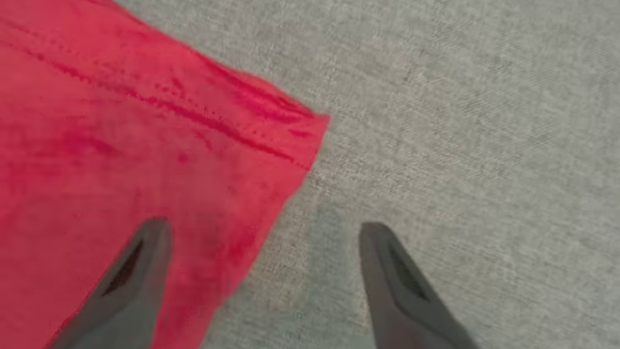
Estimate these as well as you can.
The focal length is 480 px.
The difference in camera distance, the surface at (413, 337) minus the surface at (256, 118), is -56 mm.
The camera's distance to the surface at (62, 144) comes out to 123 mm.
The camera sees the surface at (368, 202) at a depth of 143 mm.
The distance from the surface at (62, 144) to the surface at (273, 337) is 81 mm.
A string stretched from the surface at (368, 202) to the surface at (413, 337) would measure 67 mm.
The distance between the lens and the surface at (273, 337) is 135 mm.
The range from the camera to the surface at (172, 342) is 128 mm.
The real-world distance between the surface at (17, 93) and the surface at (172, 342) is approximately 81 mm.
